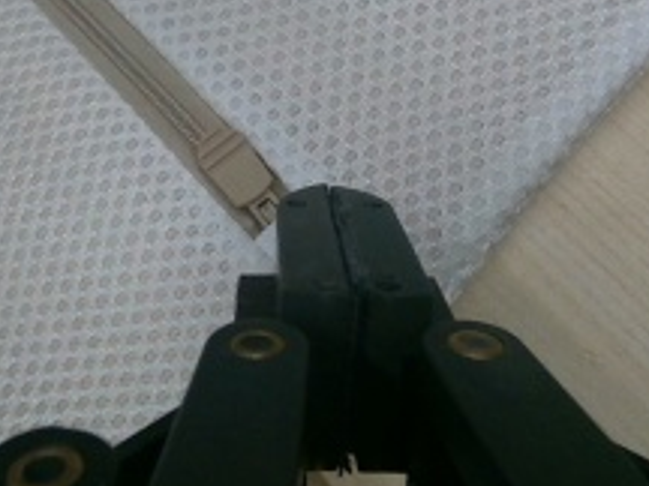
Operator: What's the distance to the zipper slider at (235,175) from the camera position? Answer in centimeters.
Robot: 13.5cm, roughly.
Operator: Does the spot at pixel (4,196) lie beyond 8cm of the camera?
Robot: yes
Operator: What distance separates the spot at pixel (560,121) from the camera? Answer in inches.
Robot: I'd say 5.3in.
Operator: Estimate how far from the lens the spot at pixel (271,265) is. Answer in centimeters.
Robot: It's 13.2cm away.
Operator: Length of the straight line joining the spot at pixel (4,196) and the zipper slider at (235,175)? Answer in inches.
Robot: 2.1in or so.
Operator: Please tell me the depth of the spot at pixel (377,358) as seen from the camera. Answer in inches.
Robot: Somewhere near 2.8in.
